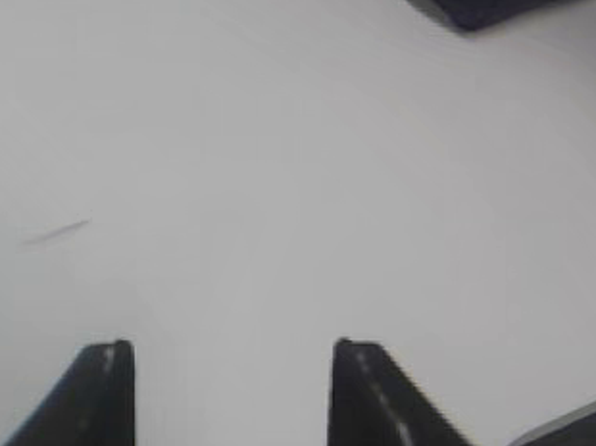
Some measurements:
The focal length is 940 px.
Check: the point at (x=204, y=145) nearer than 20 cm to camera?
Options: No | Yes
No
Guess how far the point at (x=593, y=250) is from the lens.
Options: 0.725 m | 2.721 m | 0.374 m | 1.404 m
0.374 m
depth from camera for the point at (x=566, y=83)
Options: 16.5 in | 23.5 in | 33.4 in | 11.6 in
16.5 in
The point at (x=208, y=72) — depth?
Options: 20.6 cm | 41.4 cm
41.4 cm
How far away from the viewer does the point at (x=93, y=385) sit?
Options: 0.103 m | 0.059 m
0.103 m
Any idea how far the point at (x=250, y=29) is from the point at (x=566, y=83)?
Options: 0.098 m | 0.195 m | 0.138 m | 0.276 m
0.138 m
